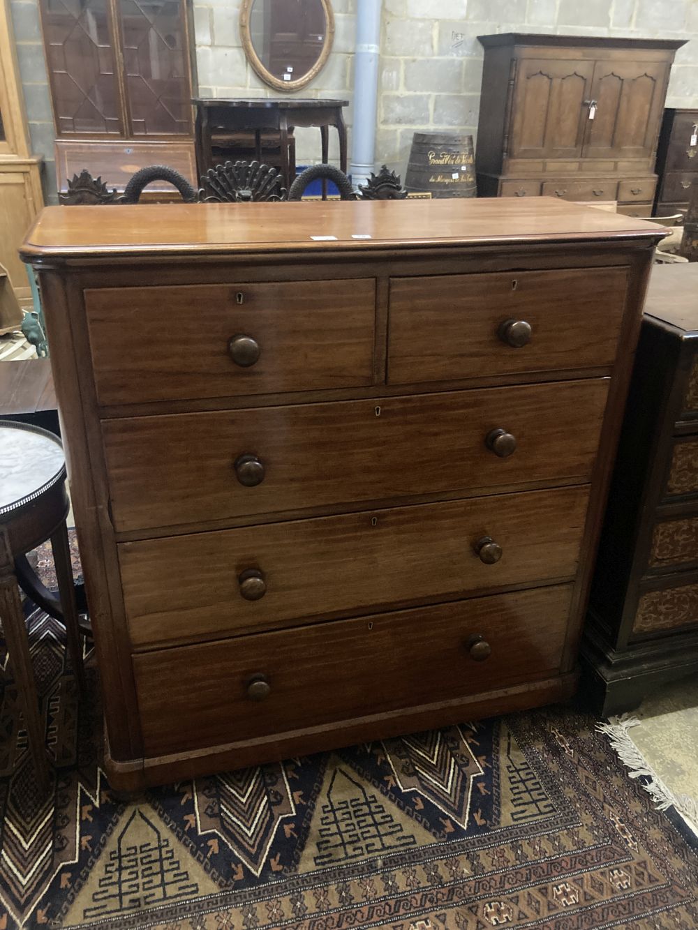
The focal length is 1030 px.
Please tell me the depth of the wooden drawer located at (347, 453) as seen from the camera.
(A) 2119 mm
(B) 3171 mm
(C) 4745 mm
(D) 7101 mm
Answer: A
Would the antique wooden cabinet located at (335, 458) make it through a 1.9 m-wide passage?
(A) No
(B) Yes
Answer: B
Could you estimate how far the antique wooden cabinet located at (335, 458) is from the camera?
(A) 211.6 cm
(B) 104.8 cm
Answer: A
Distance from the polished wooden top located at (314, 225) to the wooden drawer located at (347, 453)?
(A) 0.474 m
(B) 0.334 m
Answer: A
